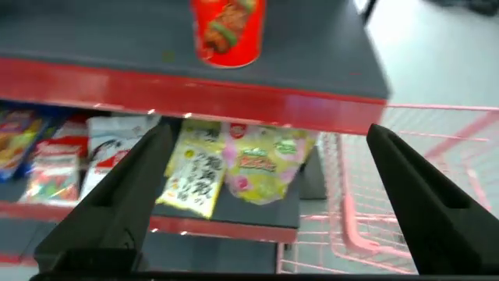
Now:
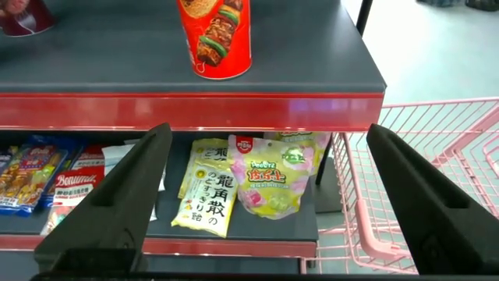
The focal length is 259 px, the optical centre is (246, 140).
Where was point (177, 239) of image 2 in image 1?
[158, 216]
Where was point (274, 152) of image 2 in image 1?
[266, 140]
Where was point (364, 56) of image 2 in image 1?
[371, 59]
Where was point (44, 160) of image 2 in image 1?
[24, 125]
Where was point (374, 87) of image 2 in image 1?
[377, 94]
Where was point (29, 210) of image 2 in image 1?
[6, 176]
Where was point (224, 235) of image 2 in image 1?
[208, 216]
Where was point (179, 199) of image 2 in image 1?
[166, 177]
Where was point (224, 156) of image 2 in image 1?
[215, 138]
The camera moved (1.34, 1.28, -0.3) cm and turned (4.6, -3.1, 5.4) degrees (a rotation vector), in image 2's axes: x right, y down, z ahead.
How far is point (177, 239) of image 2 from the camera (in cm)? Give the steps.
Same point in image 1: (158, 216)
Lens distortion: small
Without the rotation = (158, 216) rotated by (-4.6, 3.1, -5.4) degrees = (180, 245)
Disparity in y = 245 − 239 = 6 px, too small to triangulate
Depth by eye ≈ 58.8 cm
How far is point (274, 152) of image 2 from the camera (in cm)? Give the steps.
Same point in image 1: (266, 140)
Lens distortion: small
Without the rotation = (266, 140) rotated by (-4.6, 3.1, -5.4) degrees = (281, 158)
Disparity in x = 281 − 274 = 7 px, too small to triangulate
Depth by eye ≈ 50.5 cm
